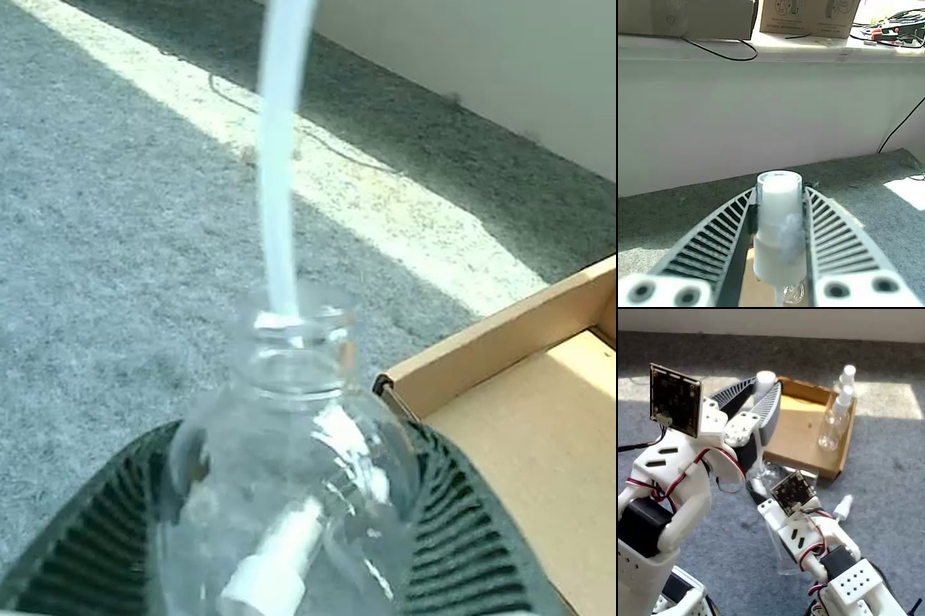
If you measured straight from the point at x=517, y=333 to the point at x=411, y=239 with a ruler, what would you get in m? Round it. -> Approximately 0.10 meters.
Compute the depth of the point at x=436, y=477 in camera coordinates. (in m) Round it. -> Approximately 0.10 meters.
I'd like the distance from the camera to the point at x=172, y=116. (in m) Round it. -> Approximately 0.39 meters.
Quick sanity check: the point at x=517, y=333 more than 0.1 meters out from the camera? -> Yes.
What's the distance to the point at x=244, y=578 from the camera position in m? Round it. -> Approximately 0.09 meters.
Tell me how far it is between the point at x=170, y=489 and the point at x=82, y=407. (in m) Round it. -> Approximately 0.15 meters.
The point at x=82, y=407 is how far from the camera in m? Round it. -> Approximately 0.24 meters.
